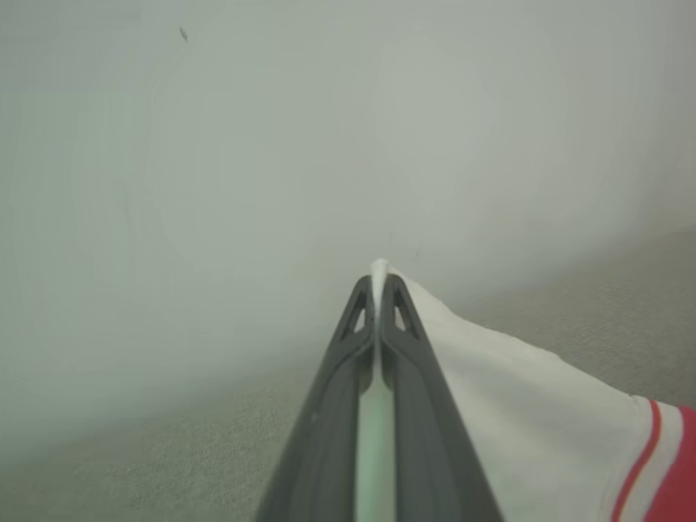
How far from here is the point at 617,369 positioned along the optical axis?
0.236 meters

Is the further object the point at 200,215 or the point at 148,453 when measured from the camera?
the point at 200,215

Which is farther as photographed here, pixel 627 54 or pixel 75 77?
pixel 627 54

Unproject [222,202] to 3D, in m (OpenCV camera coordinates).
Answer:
(-0.114, -0.053, 0.331)

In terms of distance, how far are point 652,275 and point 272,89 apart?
42.5cm

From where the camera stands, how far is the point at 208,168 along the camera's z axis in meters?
0.317

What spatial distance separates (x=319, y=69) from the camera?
0.314 m

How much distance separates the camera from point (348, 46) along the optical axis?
0.313 meters

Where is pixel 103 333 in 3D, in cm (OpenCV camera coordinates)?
(-23.3, 7.0, 34.2)

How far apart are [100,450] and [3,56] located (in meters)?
0.283

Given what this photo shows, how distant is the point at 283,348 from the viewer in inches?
16.21

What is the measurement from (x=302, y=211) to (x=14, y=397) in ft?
1.086

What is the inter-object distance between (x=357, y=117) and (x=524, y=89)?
19.9cm

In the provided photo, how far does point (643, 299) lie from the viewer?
0.311 meters

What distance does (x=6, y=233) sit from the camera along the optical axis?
0.949ft

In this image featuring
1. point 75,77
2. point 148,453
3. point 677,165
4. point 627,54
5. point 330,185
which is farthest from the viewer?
point 677,165

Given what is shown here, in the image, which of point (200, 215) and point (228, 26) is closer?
point (228, 26)

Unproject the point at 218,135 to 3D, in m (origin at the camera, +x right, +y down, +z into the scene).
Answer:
(-0.110, -0.107, 0.310)

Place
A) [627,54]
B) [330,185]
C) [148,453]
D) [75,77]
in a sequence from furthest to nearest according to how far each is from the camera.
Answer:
[627,54]
[330,185]
[75,77]
[148,453]

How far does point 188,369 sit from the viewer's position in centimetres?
38.3

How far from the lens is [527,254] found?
1.569ft

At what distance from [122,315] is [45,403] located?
0.125 meters

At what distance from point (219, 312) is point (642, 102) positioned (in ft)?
1.956
